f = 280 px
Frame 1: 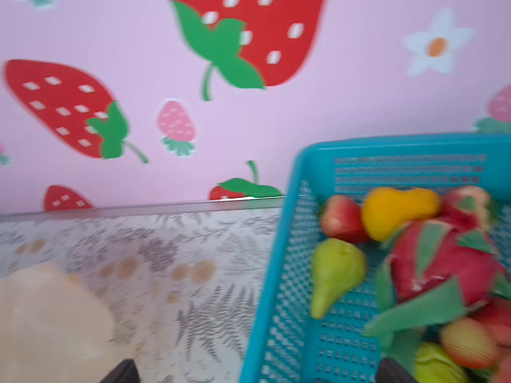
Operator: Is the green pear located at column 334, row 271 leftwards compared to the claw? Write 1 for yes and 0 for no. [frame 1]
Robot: 0
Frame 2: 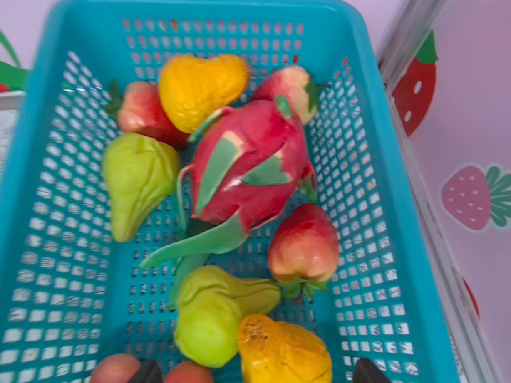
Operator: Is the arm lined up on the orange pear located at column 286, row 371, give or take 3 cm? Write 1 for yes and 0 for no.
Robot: 0
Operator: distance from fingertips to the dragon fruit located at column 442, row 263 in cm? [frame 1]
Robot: 23.0
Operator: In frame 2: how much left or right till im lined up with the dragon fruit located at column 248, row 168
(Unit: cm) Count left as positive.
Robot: +0.4
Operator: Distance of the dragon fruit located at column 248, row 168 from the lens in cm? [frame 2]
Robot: 20.3
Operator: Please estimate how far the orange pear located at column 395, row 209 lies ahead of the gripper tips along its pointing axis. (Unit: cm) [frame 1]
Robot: 23.0
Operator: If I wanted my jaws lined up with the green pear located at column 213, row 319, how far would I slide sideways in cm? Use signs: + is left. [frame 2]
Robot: +2.9
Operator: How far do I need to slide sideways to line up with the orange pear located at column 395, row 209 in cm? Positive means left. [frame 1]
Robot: -16.3
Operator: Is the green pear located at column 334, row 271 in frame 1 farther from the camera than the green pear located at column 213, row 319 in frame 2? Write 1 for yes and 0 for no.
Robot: 1
